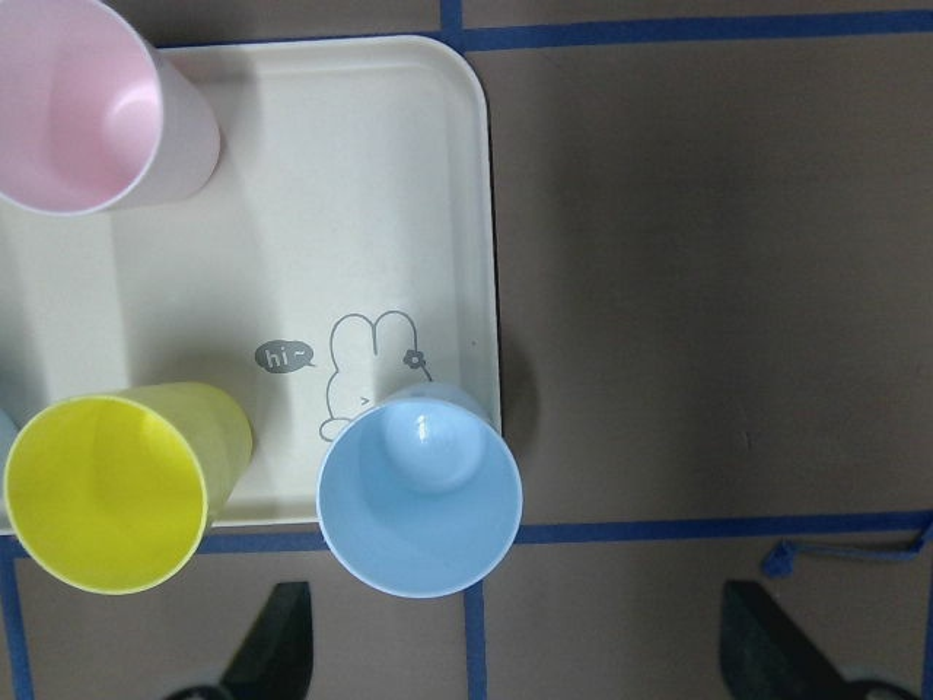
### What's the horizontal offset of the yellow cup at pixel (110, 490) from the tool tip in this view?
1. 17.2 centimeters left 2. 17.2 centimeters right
1. 17.2 centimeters left

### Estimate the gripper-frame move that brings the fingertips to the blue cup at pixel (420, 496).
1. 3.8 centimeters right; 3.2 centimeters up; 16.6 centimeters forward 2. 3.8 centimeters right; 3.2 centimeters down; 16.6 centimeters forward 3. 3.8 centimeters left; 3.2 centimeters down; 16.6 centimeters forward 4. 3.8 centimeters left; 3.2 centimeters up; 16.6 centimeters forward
3. 3.8 centimeters left; 3.2 centimeters down; 16.6 centimeters forward

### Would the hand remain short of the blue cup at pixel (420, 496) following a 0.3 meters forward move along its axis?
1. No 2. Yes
1. No

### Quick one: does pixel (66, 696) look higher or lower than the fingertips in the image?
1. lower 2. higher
1. lower

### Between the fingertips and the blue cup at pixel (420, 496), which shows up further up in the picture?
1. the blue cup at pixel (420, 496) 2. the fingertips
1. the blue cup at pixel (420, 496)

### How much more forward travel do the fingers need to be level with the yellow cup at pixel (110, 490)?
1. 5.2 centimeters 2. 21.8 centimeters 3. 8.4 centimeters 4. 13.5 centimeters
4. 13.5 centimeters

